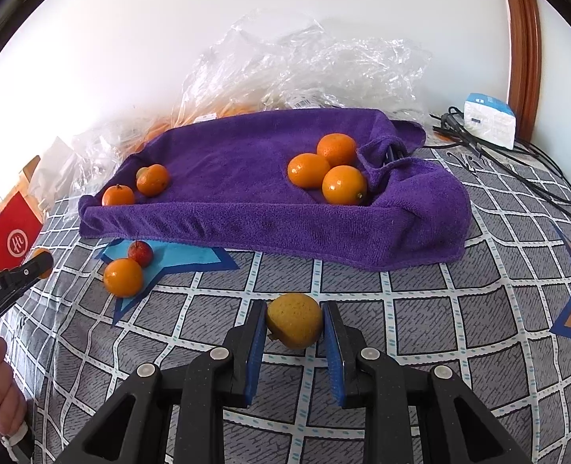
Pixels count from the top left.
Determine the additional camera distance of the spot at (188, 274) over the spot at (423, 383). Approx. 0.11 metres
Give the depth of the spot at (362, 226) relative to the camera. Approx. 0.13 metres
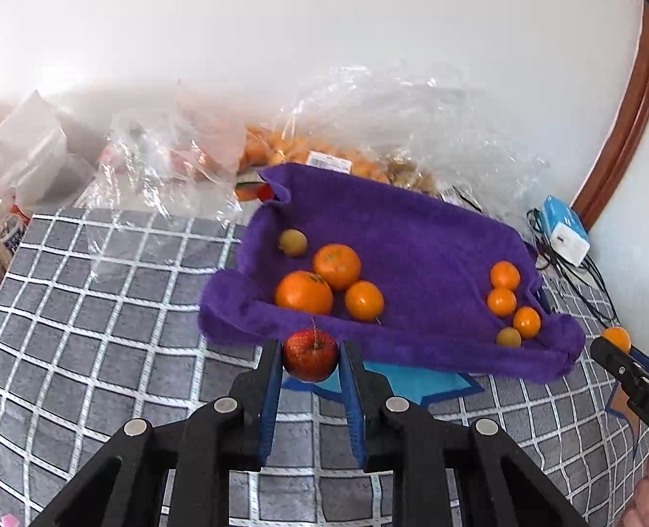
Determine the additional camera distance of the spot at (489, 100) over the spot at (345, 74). Approx. 0.06 metres
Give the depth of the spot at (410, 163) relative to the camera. Approx. 0.40 metres
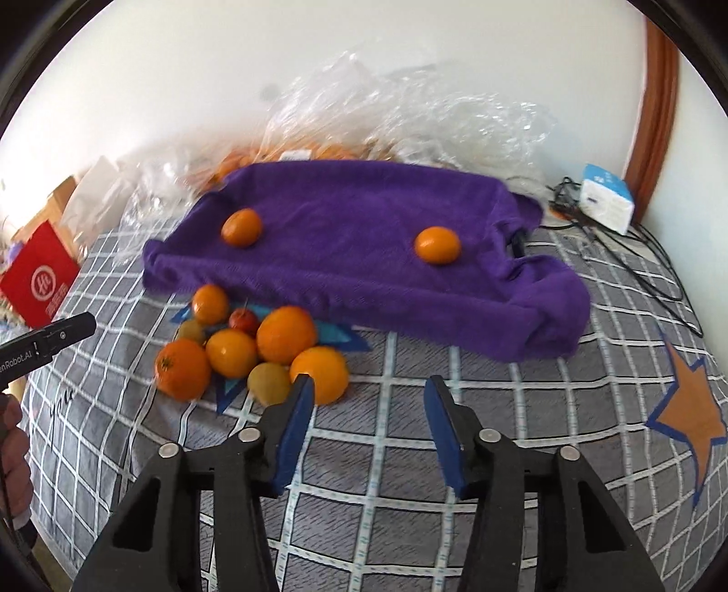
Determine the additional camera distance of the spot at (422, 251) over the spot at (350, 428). Approx. 0.07 metres
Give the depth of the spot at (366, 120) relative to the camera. Approx. 0.35 metres
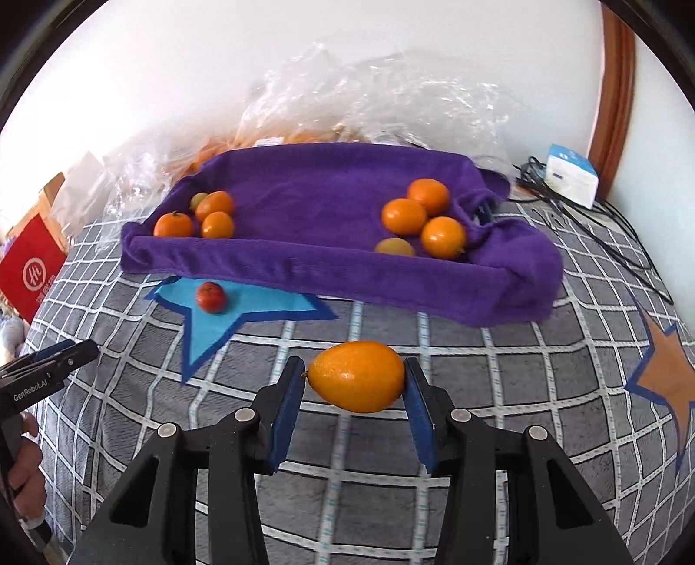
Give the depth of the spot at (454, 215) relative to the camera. Approx. 0.20 metres
